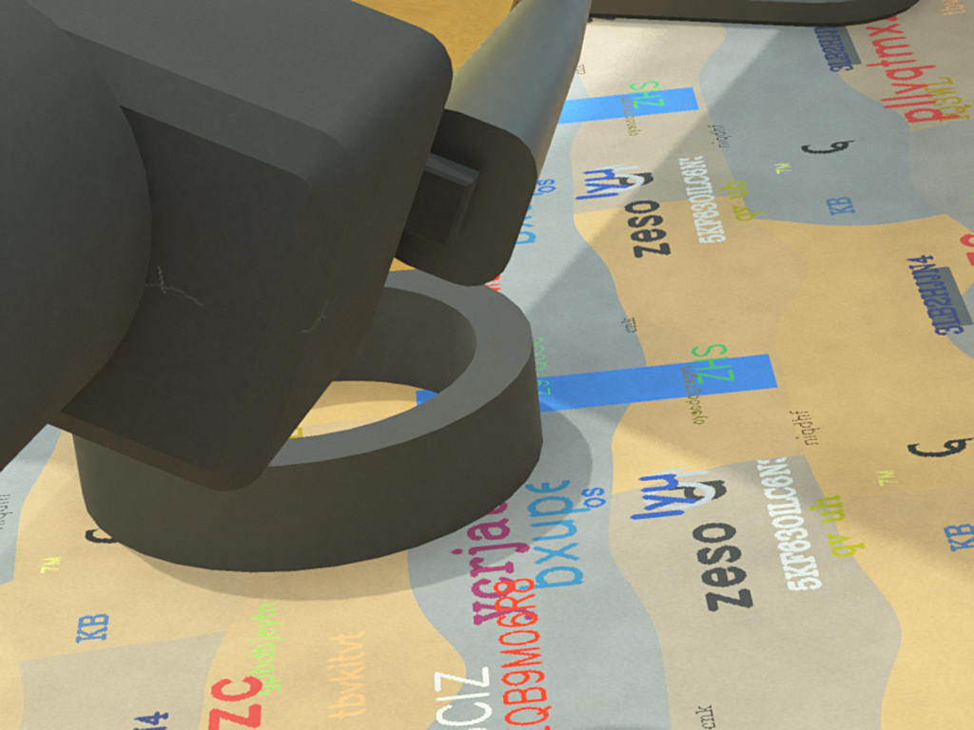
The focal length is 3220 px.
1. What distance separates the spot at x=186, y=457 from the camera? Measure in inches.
The depth of the spot at x=186, y=457 is 14.5 inches.
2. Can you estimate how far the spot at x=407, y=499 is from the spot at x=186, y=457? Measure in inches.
The distance from the spot at x=186, y=457 to the spot at x=407, y=499 is 11.0 inches.
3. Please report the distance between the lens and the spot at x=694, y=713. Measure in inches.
The depth at the spot at x=694, y=713 is 23.1 inches.
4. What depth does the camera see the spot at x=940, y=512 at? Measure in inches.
The spot at x=940, y=512 appears at a camera distance of 25.4 inches.
